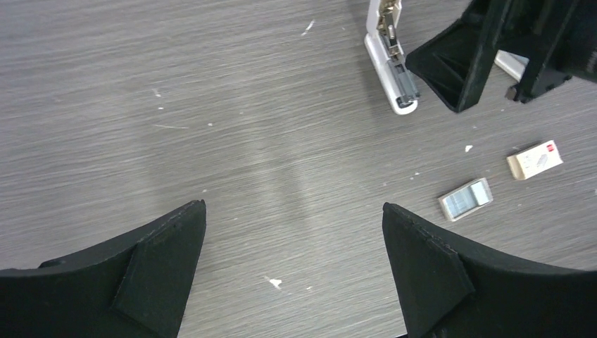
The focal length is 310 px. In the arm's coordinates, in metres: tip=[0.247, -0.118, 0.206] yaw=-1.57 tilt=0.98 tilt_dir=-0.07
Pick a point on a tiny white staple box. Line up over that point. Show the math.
Tiny white staple box: at (538, 158)
Going straight down, the gripper lands at: (275, 204)
Gap right in the image ≈ 0.313 m
Gap up in the image ≈ 0.055 m
Image right, in the arm's axes = (cos(yaw), sin(yaw)) = (cos(-1.57), sin(-1.57)) = (0.001, -1.000)
Image up, in the arm's axes = (-sin(yaw), cos(yaw)) = (1.000, 0.001)
Move = gap right × image right + gap up × image up = 0.313 × (0.001, -1.000) + 0.055 × (1.000, 0.001) = (0.055, -0.313) m
Target = tip + move = (0.247, -0.118) + (0.055, -0.313) = (0.302, -0.431) m
Distance to move = √(0.055² + (-0.313)²) = 0.318 m
Lined up already (within 0.02 m)? 0.318 ≥ 0.02, so no
